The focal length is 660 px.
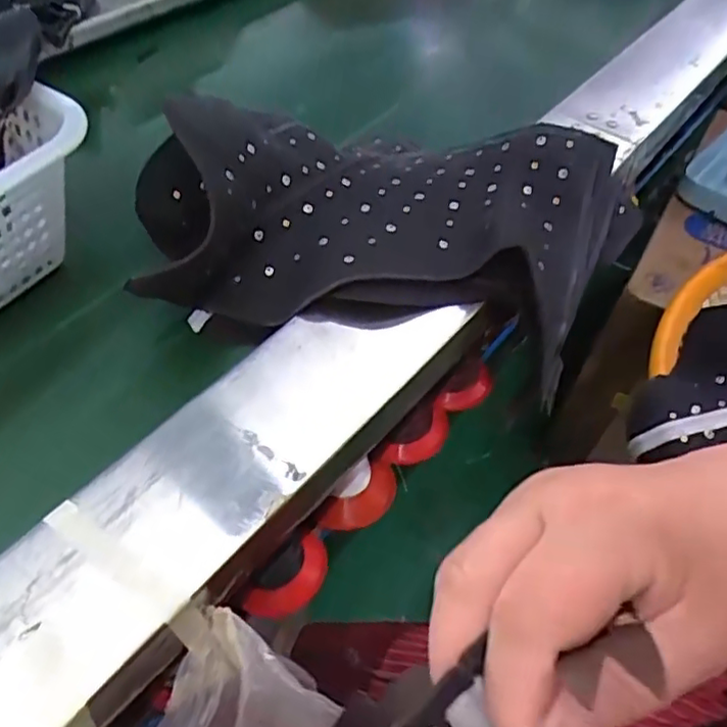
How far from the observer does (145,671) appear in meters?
0.334

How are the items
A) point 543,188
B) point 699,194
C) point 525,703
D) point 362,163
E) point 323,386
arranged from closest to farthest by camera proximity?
1. point 525,703
2. point 323,386
3. point 543,188
4. point 362,163
5. point 699,194

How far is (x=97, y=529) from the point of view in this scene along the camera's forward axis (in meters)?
0.335

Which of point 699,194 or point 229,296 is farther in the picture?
point 699,194

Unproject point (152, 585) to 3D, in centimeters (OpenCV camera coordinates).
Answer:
(-10.2, 10.8, 31.9)

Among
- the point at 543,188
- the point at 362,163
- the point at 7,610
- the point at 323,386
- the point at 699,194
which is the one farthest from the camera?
the point at 699,194

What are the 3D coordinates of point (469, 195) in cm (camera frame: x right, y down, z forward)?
(7.9, -12.6, 49.3)

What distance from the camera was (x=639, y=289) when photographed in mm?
890

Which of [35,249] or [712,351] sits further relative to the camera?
[712,351]

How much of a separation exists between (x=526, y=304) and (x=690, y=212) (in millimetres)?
689

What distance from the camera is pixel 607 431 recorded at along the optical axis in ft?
3.379

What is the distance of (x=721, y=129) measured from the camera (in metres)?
1.120

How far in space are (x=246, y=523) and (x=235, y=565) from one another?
0.085 feet

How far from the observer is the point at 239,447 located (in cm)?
36.9

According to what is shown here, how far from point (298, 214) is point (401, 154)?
124mm

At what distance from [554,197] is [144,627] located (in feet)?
1.297

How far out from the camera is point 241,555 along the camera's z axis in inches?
13.88

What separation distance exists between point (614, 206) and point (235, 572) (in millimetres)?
402

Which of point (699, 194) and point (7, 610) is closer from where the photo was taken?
point (7, 610)

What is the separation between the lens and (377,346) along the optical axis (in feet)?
1.449

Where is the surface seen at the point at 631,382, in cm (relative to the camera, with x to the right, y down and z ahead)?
(40.4, 2.8, 99.0)

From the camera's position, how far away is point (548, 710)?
0.169 meters

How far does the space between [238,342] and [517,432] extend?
0.741 m
